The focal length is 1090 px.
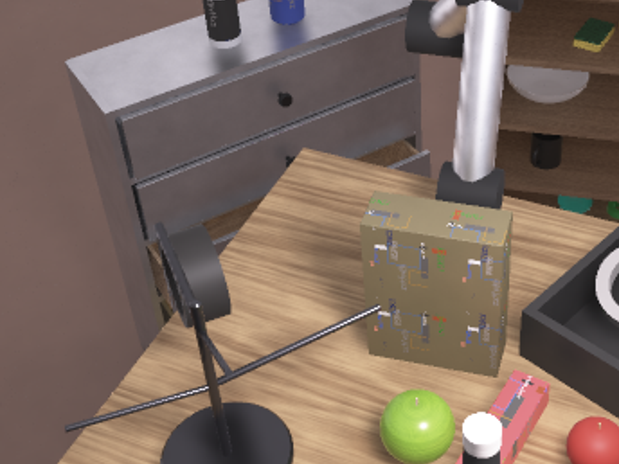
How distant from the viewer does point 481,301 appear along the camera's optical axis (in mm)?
1177

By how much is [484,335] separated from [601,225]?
31.8 centimetres

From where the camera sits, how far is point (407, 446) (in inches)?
44.52

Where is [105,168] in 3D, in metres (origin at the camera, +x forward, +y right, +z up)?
(2.069, -0.378, 0.120)

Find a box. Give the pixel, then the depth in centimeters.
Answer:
(436,281), 117.9 centimeters

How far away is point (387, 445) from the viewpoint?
3.770 ft

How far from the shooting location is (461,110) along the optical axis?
130.2 cm

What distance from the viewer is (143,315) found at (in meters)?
2.34

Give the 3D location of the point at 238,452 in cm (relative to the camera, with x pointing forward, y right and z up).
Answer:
(119.3, -7.5, -23.7)

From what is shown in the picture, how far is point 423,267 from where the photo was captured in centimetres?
117.0

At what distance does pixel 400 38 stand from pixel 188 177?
49.0 cm

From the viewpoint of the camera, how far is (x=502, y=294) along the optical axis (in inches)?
46.45

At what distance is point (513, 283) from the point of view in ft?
4.48
